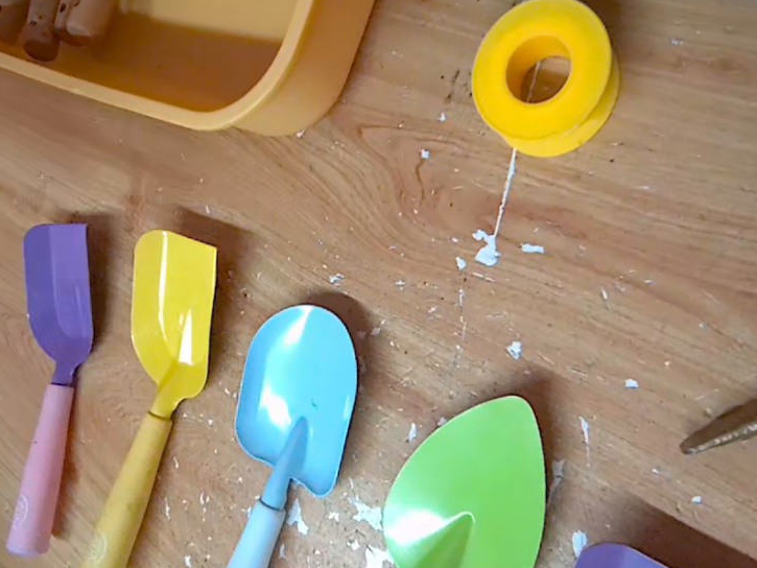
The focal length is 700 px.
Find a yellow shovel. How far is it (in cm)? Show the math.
Position in the image: (170, 261)
Endpoints: (126, 564), (184, 237)
Apparent span = sqrt((184 - 126)^2 + (564 - 237)^2) = 332 px
Actual span: about 18.3 cm
Distance from the camera = focal length * actual span / apparent span = 700 * 18.3 / 332 = 38.6 cm
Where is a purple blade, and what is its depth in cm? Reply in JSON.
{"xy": [52, 249], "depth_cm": 46.9}
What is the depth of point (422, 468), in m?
0.33
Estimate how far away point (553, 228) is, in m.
0.31
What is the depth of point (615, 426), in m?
0.29
